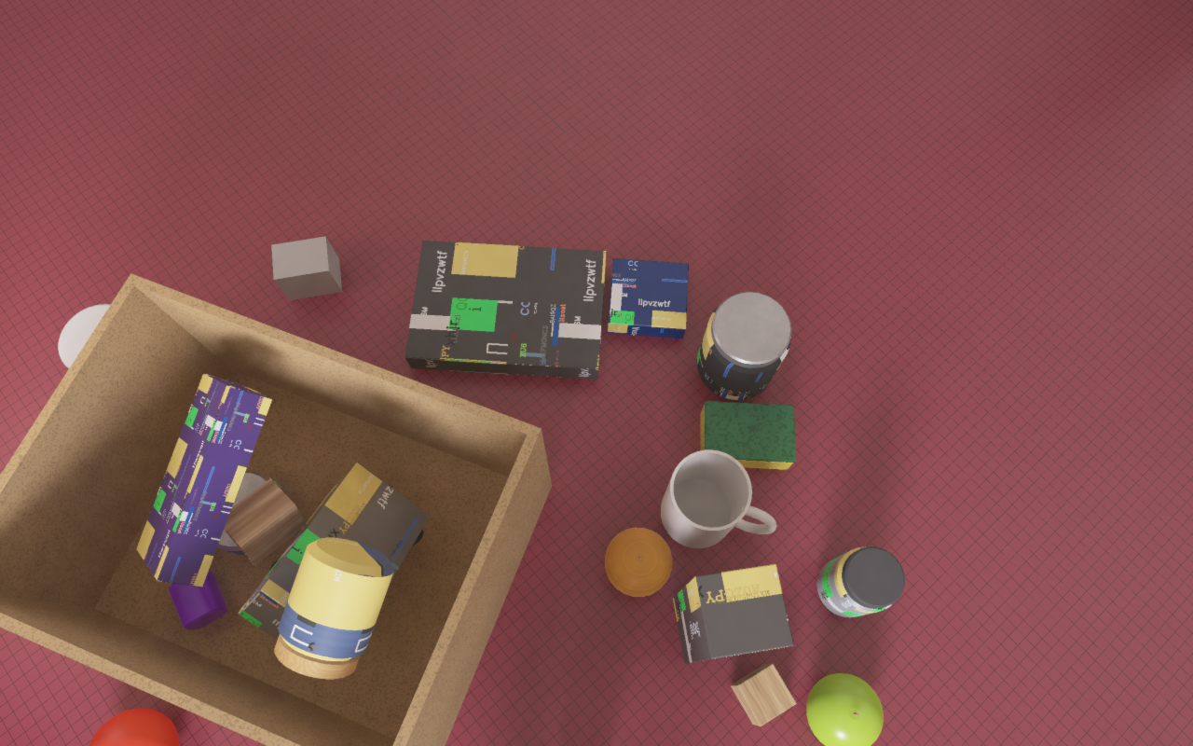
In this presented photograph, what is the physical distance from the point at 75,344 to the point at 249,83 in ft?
1.483

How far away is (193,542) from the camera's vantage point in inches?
27.97

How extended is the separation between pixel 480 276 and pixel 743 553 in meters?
0.426

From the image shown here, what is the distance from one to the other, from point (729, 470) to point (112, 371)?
58.8 centimetres

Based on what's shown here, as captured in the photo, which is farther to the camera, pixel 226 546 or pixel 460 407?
pixel 226 546

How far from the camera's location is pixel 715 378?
0.906 metres

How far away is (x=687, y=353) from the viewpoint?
966 millimetres

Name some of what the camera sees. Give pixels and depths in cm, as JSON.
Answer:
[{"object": "sponge", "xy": [750, 433], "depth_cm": 89.3}]

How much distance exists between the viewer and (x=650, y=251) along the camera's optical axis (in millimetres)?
1012

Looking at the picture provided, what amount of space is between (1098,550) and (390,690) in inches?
29.79

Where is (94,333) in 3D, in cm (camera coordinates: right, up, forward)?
(-44.0, 3.5, 73.1)

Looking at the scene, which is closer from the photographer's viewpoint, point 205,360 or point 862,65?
point 205,360

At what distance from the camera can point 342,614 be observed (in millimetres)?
650

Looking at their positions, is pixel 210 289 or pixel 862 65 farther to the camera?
pixel 862 65

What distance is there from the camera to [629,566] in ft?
2.693

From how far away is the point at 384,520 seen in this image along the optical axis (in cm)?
80.7

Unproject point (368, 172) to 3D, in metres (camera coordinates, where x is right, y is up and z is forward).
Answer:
(-0.286, 0.252, 1.047)

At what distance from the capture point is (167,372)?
2.751 ft
